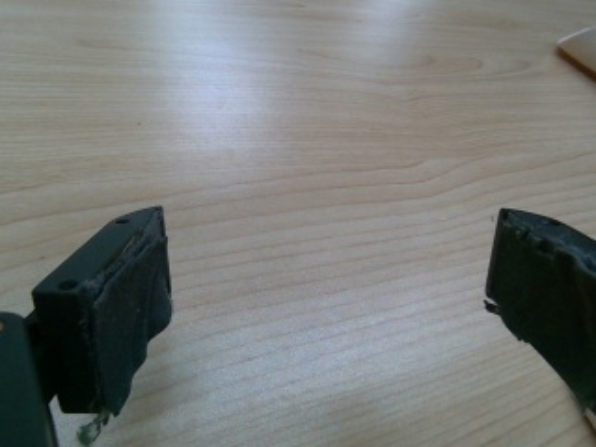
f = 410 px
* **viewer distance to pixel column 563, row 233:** 0.080 m
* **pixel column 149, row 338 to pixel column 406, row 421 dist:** 0.078 m
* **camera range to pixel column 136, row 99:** 0.175 m
